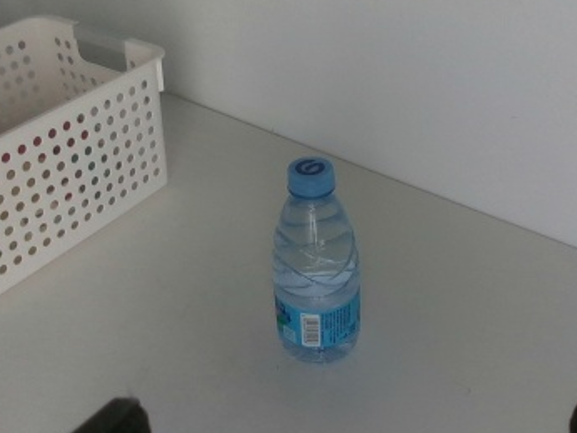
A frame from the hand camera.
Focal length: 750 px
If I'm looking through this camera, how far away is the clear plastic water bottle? 502 mm
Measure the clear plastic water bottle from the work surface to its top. 167 mm
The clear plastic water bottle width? 59 mm
